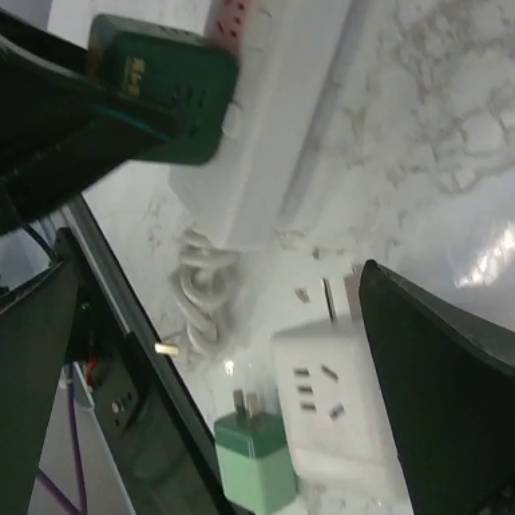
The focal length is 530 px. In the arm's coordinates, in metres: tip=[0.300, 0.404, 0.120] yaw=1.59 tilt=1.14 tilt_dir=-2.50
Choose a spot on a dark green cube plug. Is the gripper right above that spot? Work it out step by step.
Dark green cube plug: at (159, 64)
Spot straight below the gripper: (422, 245)
Error right in the picture ≈ -0.069 m
Error up in the picture ≈ 0.075 m
Picture right, in the arm's axes = (cos(yaw), sin(yaw)) = (cos(1.59), sin(1.59)) = (-0.019, 1.000)
Picture up, in the arm's axes = (-sin(yaw), cos(yaw)) = (-1.000, -0.019)
Move = error right × picture right + error up × picture up = -0.069 × (-0.019, 1.000) + 0.075 × (-1.000, -0.019) = (-0.074, -0.070) m
New position = tip + move = (0.300, 0.404) + (-0.074, -0.070) = (0.226, 0.334) m
Length of the move = √((-0.074)² + (-0.070)²) = 0.102 m
Lined up (within 0.02 m)? 0.102 ≥ 0.02, so no
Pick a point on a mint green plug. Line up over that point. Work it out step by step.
Mint green plug: at (257, 472)
Spot straight below the gripper: (422, 245)
Error right in the picture ≈ -0.080 m
Error up in the picture ≈ -0.124 m
Picture right, in the arm's axes = (cos(yaw), sin(yaw)) = (cos(1.59), sin(1.59)) = (-0.019, 1.000)
Picture up, in the arm's axes = (-sin(yaw), cos(yaw)) = (-1.000, -0.019)
Move = error right × picture right + error up × picture up = -0.080 × (-0.019, 1.000) + (-0.124) × (-1.000, -0.019) = (0.126, -0.078) m
New position = tip + move = (0.300, 0.404) + (0.126, -0.078) = (0.426, 0.326) m
Length of the move = √(0.126² + (-0.078)²) = 0.148 m
Lined up to begin with (within 0.02 m)? 0.148 ≥ 0.02, so no
